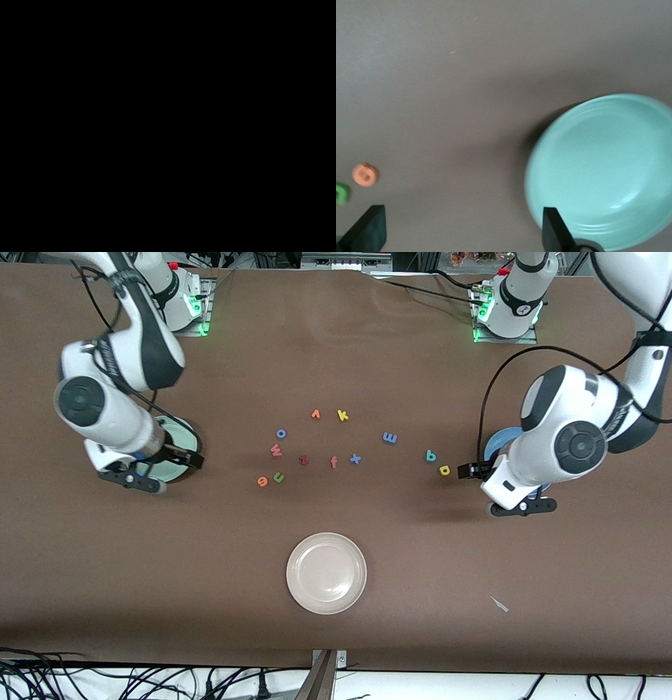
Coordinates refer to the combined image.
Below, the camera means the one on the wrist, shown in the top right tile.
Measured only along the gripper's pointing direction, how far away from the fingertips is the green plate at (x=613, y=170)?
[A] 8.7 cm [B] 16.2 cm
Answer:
[B] 16.2 cm
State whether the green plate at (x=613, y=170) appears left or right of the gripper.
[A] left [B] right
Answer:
[B] right
